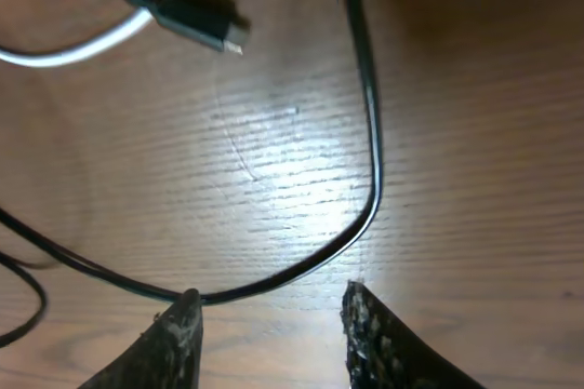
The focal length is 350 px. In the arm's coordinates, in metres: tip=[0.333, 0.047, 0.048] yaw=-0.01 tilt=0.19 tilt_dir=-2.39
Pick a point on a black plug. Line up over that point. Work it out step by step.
Black plug: at (208, 22)
Where the gripper would land: (287, 200)
Offset right in the picture ~ -0.026 m
Offset up in the picture ~ 0.067 m
Picture right, in the arm's axes = (cos(yaw), sin(yaw)) = (cos(-0.01), sin(-0.01)) = (1.000, -0.010)
Picture up, in the arm's axes = (-sin(yaw), cos(yaw)) = (0.010, 1.000)
Move = offset right * picture right + offset up * picture up = -0.026 * (1.000, -0.010) + 0.067 * (0.010, 1.000) = (-0.025, 0.067) m
New position = tip + move = (0.333, 0.047) + (-0.025, 0.067) = (0.308, 0.114) m
Distance to move = sqrt((-0.025)**2 + 0.067**2) = 0.072 m
Lined up already (within 0.02 m)? 0.072 >= 0.02, so no
